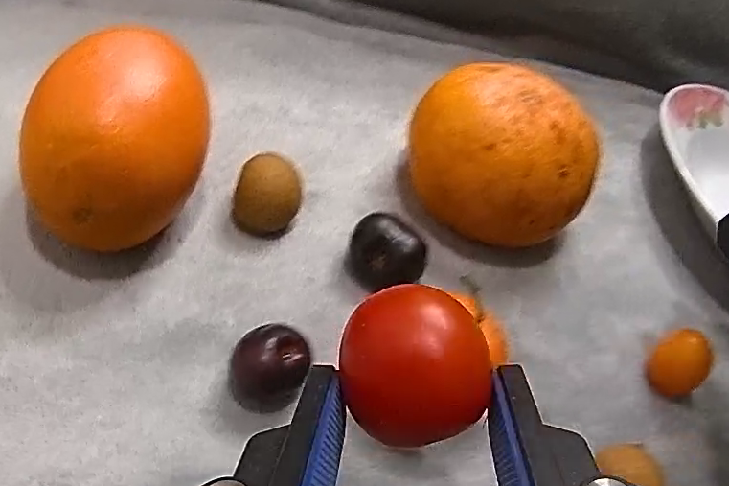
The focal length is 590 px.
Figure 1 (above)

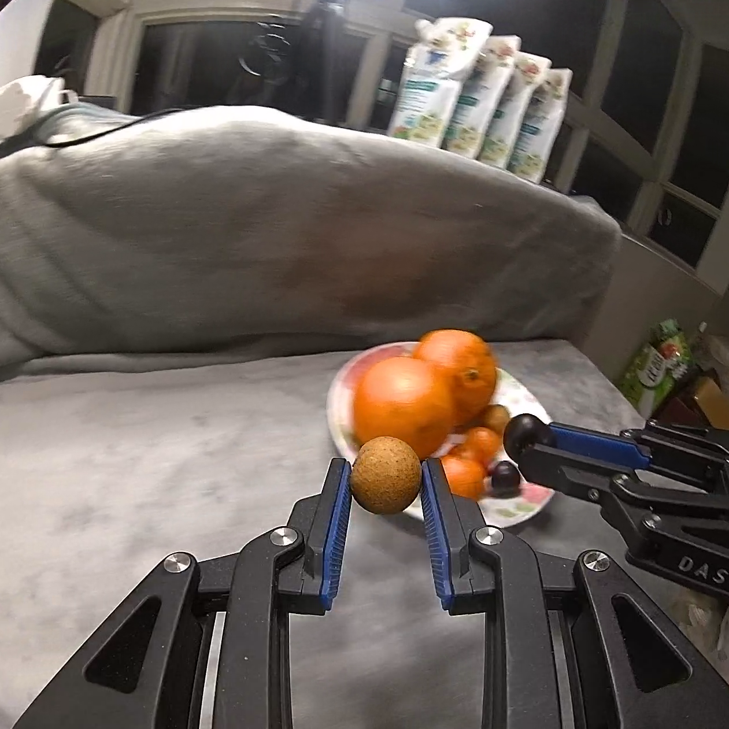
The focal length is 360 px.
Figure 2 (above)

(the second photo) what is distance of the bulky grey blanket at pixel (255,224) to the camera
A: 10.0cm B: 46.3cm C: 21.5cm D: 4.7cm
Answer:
C
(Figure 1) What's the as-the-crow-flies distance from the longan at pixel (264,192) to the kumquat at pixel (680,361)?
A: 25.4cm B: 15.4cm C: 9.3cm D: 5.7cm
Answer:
B
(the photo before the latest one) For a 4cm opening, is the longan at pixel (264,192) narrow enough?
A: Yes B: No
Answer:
A
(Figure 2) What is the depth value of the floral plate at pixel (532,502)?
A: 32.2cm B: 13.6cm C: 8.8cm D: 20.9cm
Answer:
D
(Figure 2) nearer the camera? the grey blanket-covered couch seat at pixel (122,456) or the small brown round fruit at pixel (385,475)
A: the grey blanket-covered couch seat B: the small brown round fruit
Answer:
B
